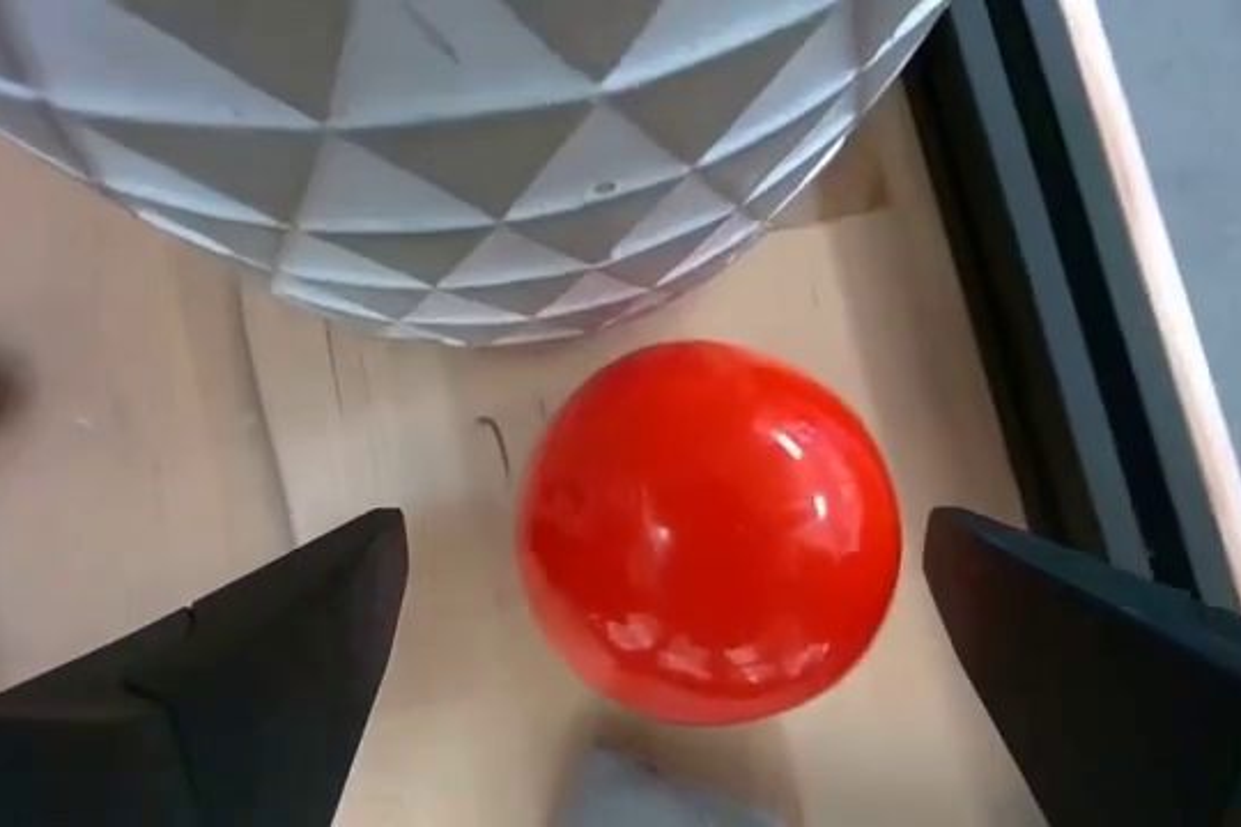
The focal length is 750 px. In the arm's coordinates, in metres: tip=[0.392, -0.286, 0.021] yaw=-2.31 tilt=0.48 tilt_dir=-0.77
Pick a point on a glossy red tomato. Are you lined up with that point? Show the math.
Glossy red tomato: at (706, 534)
Going straight down, the gripper lands at: (691, 538)
Gap right in the image ≈ 0.000 m
Gap up in the image ≈ 0.001 m
Image right, in the arm's axes = (cos(yaw), sin(yaw)) = (cos(-2.31), sin(-2.31)) = (-0.674, -0.739)
Image up, in the arm's axes = (-sin(yaw), cos(yaw)) = (0.739, -0.674)
Move = gap right × image right + gap up × image up = 0.000 × (-0.674, -0.739) + 0.001 × (0.739, -0.674) = (0.001, -0.001) m
New position = tip + move = (0.392, -0.286) + (0.001, -0.001) = (0.393, -0.287) m
Length of the move = √(0.001² + (-0.001)²) = 0.001 m
Lined up (within 0.02 m)? 0.001 < 0.02, so yes
